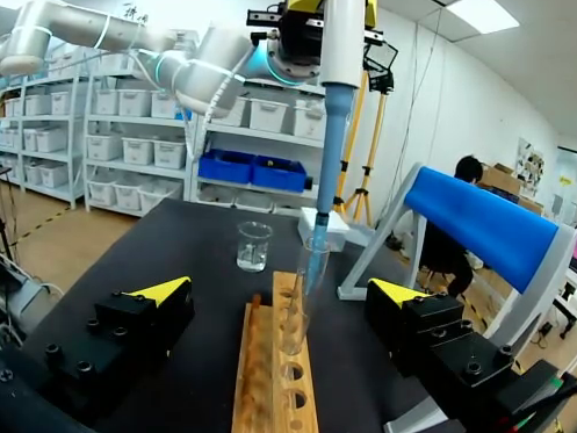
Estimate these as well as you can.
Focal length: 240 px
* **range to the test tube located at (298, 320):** 0.204 m.
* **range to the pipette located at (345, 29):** 0.104 m.
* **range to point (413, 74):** 2.105 m.
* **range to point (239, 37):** 0.307 m.
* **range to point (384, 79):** 1.706 m.
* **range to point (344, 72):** 0.115 m.
